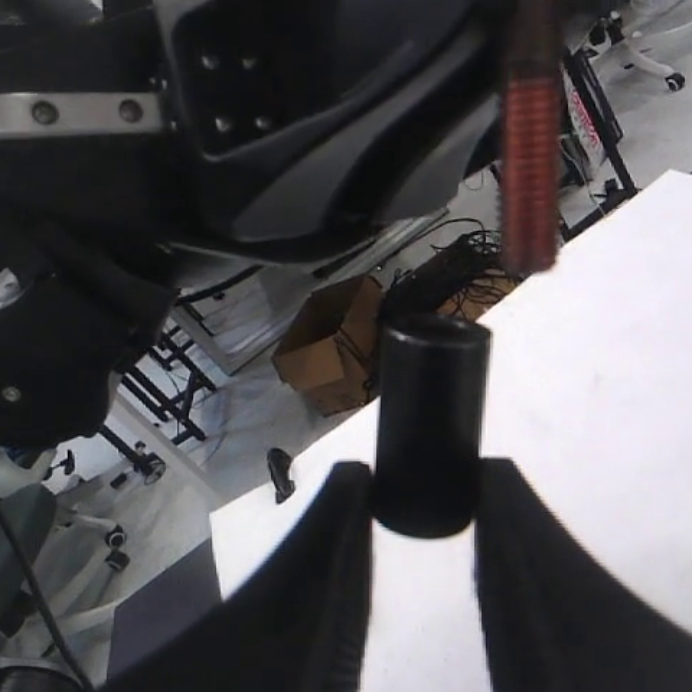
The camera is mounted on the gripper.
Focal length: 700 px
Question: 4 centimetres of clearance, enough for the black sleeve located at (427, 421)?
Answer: Yes

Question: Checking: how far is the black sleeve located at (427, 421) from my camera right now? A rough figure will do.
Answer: 4 inches

